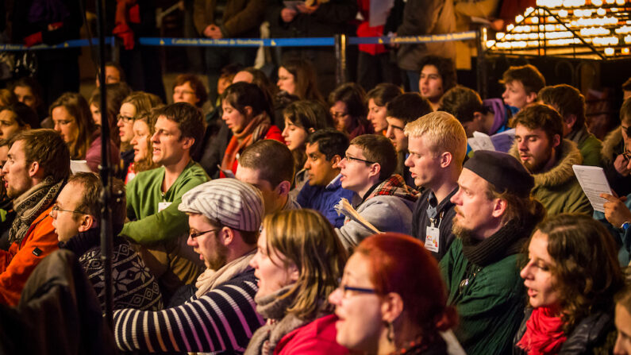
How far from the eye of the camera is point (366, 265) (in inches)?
82.0

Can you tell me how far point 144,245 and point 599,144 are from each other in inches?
134

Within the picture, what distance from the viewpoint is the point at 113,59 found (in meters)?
8.61

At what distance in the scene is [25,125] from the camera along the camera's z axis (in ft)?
21.7

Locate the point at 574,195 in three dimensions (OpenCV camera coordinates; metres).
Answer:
(1.63, 0.12, 4.63)

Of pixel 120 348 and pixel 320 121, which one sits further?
pixel 320 121

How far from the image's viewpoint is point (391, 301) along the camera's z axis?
203 centimetres

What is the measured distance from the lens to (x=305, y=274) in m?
2.54

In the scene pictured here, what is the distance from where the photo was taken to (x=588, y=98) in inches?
299

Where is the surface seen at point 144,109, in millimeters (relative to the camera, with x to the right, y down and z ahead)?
(-1428, -565, 6145)

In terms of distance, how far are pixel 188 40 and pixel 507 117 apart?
4.00 m

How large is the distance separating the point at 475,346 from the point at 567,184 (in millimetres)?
1916

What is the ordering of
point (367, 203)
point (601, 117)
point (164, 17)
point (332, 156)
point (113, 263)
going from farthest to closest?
point (164, 17), point (601, 117), point (332, 156), point (367, 203), point (113, 263)

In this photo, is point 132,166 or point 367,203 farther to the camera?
point 132,166

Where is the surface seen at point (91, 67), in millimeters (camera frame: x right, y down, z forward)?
(-3717, -1819, 12195)

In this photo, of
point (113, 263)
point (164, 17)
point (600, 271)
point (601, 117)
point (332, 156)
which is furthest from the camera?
point (164, 17)

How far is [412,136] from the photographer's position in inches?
161

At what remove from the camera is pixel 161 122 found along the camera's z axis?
4941 millimetres

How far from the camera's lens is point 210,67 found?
364 inches

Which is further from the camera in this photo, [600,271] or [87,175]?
[87,175]

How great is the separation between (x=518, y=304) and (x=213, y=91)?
6.82m

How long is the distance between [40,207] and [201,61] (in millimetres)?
7283

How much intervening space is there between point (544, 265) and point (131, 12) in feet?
23.7
